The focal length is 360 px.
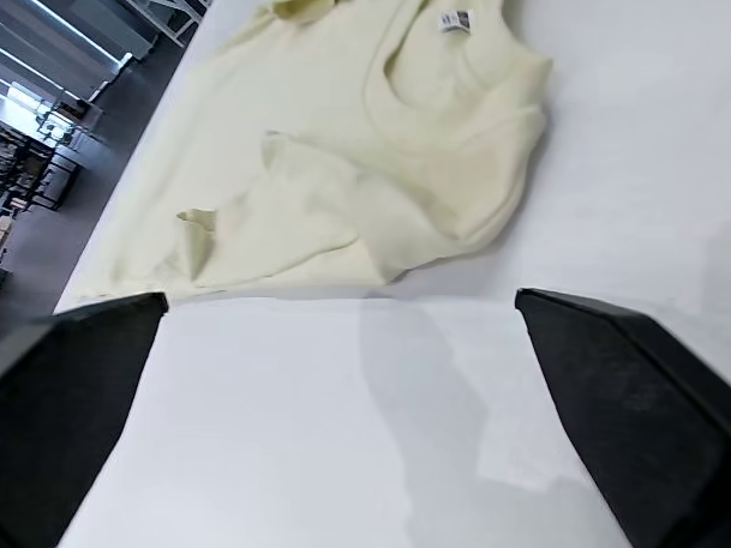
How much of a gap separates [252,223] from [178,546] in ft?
0.67

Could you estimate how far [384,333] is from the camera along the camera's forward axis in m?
0.17

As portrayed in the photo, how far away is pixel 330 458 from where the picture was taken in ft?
0.54

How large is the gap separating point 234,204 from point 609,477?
0.958ft

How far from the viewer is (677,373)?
0.05 m

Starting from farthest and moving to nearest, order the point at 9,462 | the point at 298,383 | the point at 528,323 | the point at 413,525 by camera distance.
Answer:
the point at 298,383 > the point at 413,525 > the point at 528,323 > the point at 9,462

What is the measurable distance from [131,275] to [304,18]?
0.32m

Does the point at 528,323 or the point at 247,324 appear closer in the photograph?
the point at 528,323

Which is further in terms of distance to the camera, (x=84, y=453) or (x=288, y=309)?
(x=288, y=309)

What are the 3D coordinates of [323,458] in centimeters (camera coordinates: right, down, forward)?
(-2.0, 8.8, 16.7)

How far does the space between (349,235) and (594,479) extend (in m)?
0.14

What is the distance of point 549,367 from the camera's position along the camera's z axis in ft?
0.28

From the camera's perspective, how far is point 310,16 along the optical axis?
37.8 cm

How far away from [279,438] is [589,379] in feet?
0.53

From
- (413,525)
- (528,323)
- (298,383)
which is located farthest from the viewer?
(298,383)

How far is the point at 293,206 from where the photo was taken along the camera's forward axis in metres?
0.23

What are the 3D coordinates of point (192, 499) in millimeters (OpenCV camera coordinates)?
(-100, 131, 204)

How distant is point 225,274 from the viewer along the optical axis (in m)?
0.27

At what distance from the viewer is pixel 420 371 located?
0.509ft

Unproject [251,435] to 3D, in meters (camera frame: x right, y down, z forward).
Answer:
(-0.064, 0.091, 0.199)

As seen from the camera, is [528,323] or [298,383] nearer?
[528,323]

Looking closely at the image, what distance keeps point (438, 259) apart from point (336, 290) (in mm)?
65

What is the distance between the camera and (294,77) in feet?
1.16
